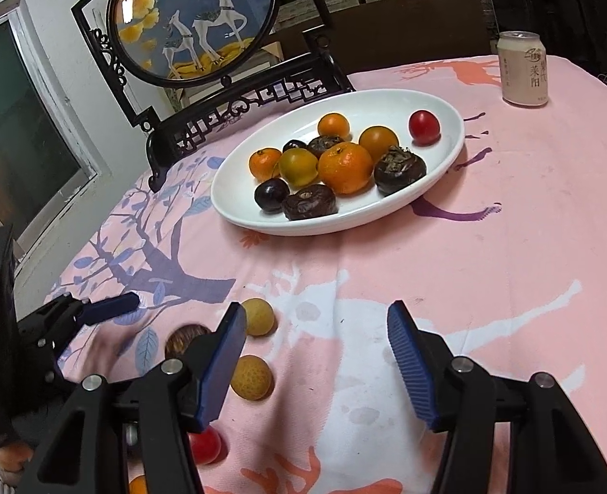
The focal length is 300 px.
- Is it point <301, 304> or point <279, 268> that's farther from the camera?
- point <279, 268>
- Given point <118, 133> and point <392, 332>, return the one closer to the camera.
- point <392, 332>
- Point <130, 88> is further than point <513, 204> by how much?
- 37.7 in
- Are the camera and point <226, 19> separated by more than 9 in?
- yes
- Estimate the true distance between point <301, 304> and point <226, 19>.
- 18.1 in
